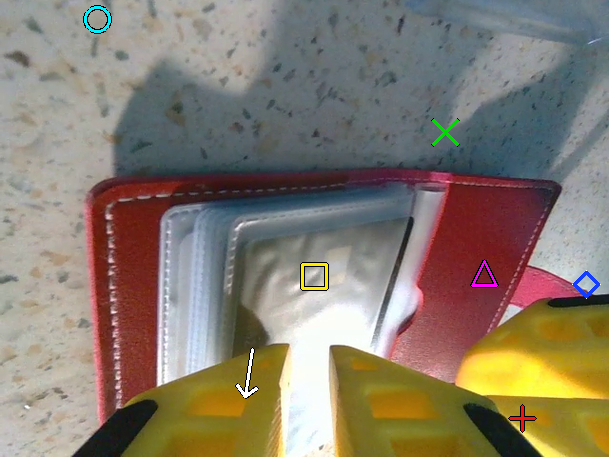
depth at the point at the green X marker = 116 millimetres.
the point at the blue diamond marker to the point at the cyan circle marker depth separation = 280 millimetres.
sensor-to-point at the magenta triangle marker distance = 153 millimetres.
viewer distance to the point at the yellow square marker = 91 millimetres.
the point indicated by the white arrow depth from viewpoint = 69 millimetres.
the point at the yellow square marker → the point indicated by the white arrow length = 32 millimetres.
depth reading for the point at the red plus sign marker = 84 millimetres.
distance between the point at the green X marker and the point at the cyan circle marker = 97 millimetres.
